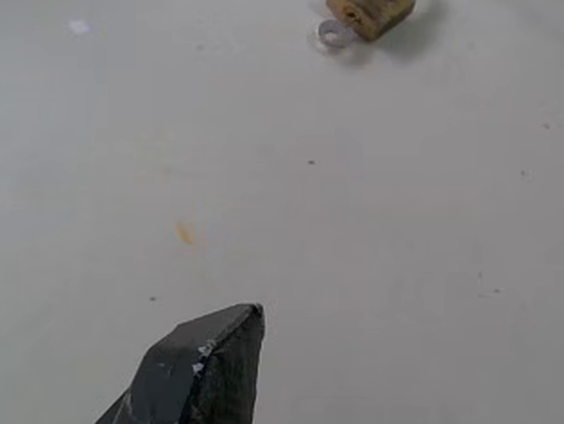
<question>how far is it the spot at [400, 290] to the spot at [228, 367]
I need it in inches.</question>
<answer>4.5 in or so.</answer>
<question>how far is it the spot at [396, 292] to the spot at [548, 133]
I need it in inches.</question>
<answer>3.6 in or so.</answer>
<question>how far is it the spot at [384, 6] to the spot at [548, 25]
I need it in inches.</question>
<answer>2.7 in or so.</answer>
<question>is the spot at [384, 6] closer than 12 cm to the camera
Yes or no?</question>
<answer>No</answer>
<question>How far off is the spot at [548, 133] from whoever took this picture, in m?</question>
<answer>It's 0.237 m away.</answer>
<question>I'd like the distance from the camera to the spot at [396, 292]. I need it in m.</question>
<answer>0.189 m from the camera.</answer>
